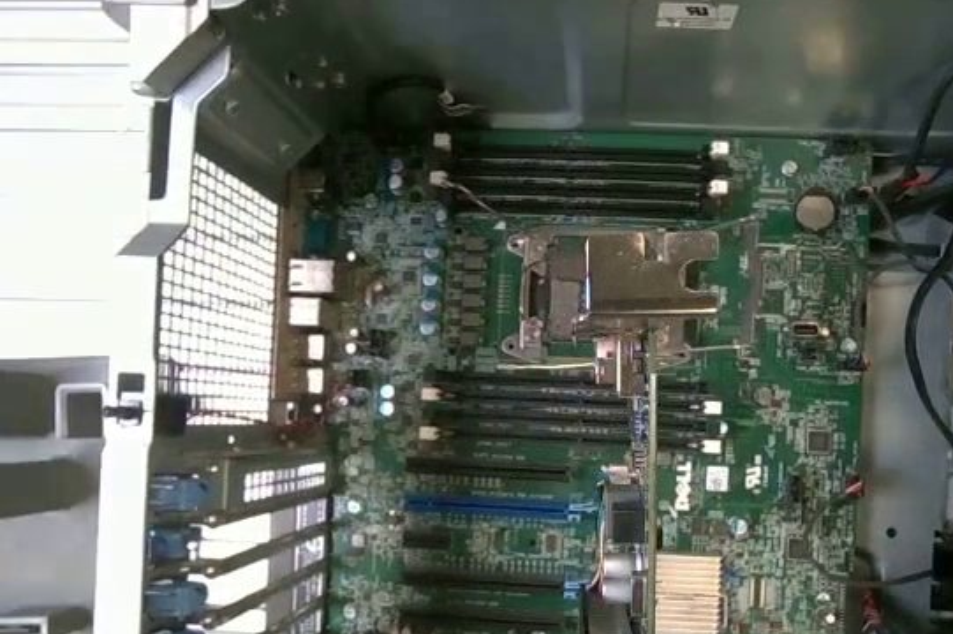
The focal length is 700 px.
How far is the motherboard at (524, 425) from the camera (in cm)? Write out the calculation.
Physical size ≈ 28.5 cm
Edges: (331, 421), (857, 432)
Size in pixels = √((857 - 331)² + (432 - 421)²) = 526 px
Depth = focal length · physical size / size in pixels = 700 · 28.5 / 526 = 37.9 cm
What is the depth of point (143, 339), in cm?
23.5
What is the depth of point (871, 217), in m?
0.367
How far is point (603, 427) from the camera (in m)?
0.374
